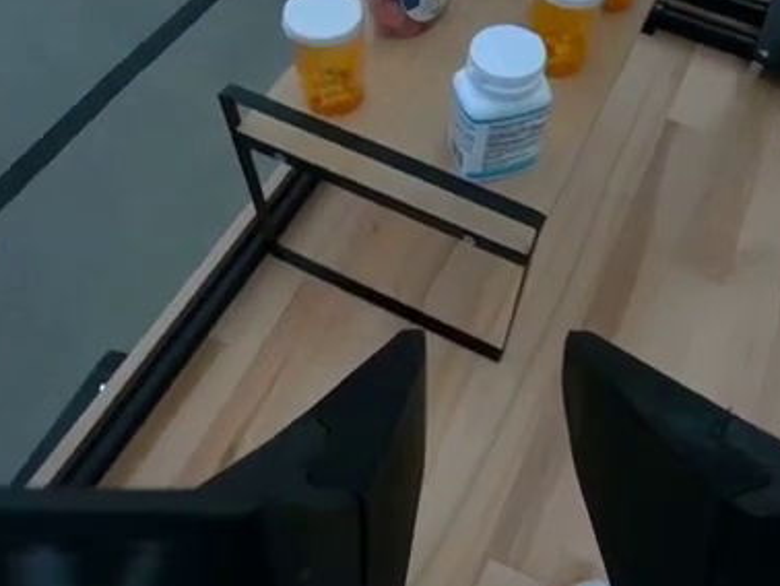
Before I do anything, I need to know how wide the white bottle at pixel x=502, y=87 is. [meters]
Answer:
0.049 m
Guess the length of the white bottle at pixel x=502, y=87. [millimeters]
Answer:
86 mm
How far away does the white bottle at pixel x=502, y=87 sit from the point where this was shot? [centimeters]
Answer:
33.6 cm
